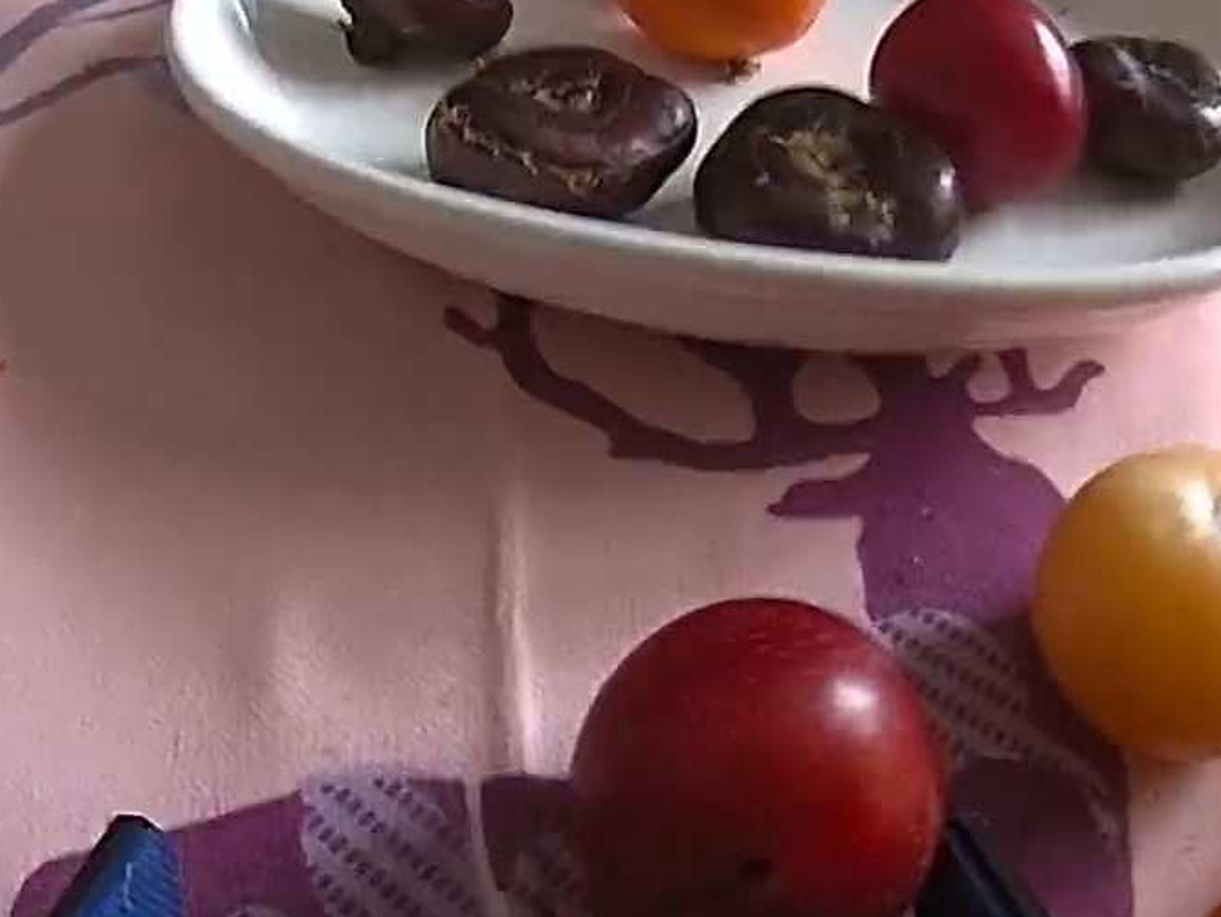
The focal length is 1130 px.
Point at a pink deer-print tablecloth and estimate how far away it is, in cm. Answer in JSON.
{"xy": [228, 510], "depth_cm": 16.3}
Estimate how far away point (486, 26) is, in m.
0.223
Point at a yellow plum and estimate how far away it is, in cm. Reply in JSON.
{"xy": [1192, 600], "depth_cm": 11.1}
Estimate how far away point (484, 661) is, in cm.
14.5
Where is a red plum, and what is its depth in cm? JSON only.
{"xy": [754, 782], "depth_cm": 9.6}
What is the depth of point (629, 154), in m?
0.174
